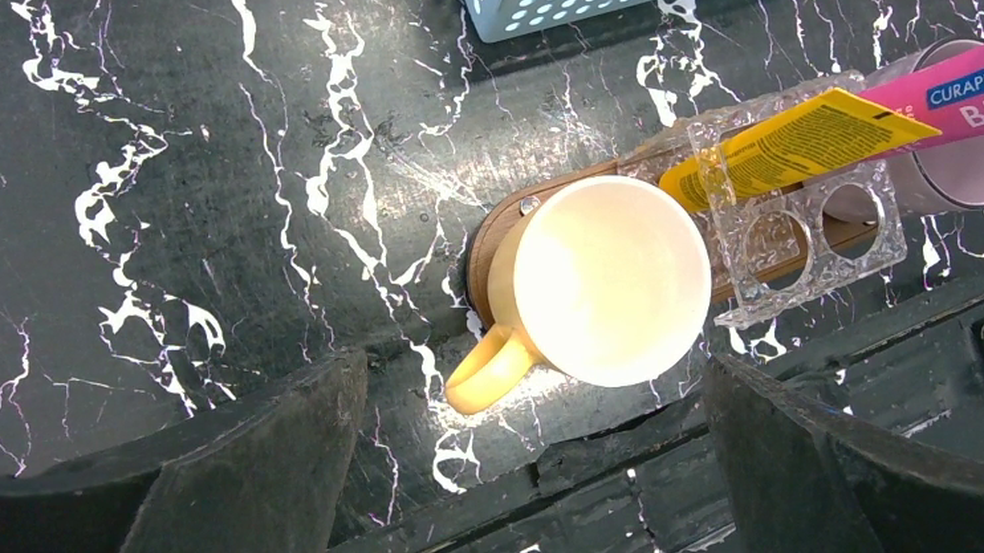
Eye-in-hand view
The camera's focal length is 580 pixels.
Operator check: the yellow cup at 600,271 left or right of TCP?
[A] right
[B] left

[A] right

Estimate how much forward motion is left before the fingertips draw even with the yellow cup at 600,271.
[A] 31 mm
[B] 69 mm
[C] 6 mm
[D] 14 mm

[B] 69 mm

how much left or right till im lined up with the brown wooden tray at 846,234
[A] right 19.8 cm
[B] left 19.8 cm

[A] right 19.8 cm

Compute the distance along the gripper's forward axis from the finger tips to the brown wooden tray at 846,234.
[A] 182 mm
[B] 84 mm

[A] 182 mm

